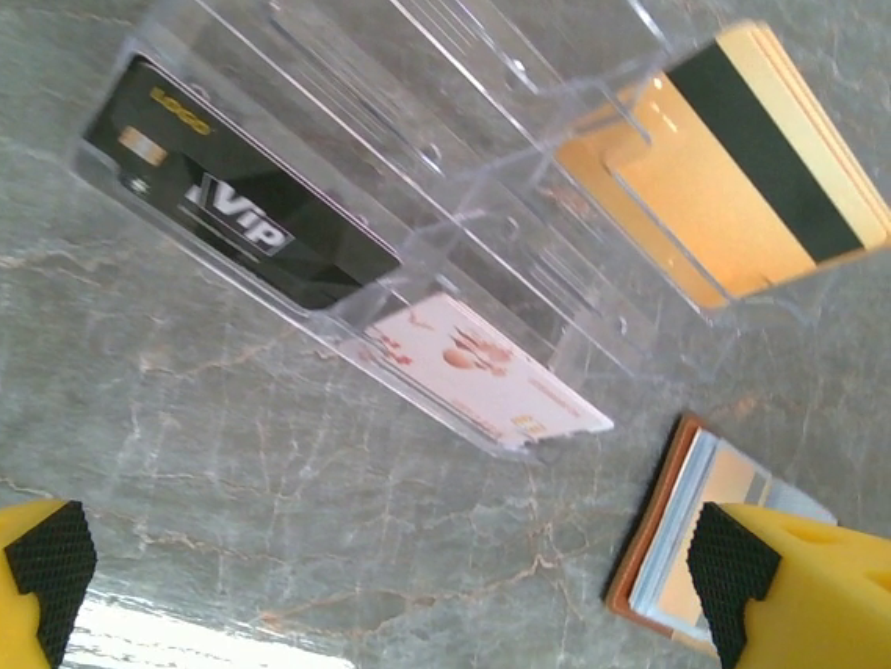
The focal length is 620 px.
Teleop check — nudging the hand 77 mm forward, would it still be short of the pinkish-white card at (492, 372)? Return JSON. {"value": true}
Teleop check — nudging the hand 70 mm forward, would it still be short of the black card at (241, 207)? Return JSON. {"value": true}
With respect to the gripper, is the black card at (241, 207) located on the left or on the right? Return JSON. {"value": "left"}
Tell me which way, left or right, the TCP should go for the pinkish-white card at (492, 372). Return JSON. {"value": "right"}
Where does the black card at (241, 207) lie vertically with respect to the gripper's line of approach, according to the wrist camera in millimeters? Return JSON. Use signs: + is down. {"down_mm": -19}
